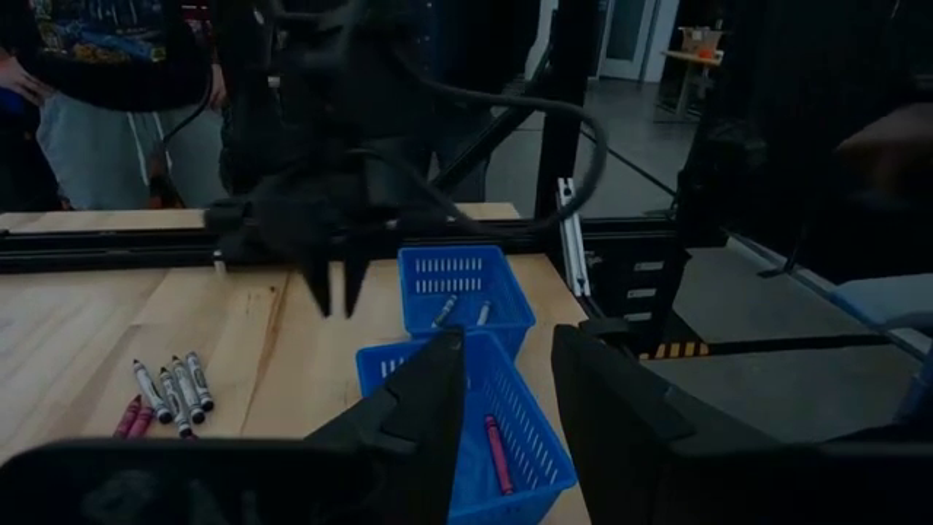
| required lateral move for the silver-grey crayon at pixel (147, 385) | left |
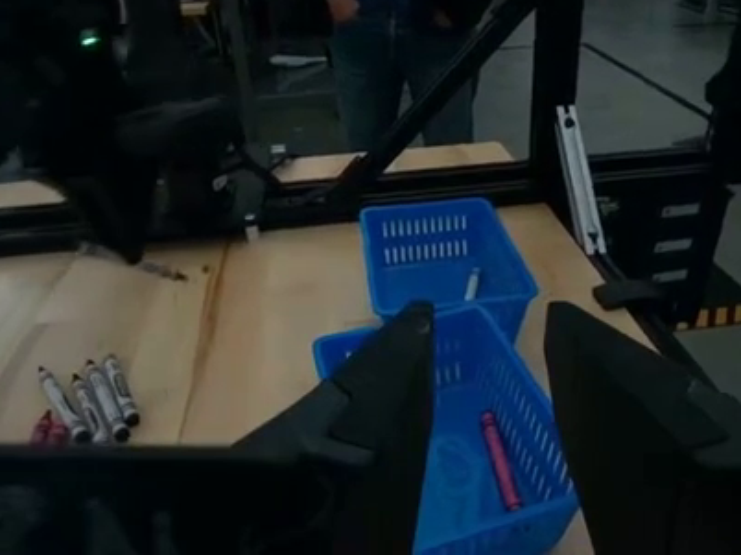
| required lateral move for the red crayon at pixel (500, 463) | right |
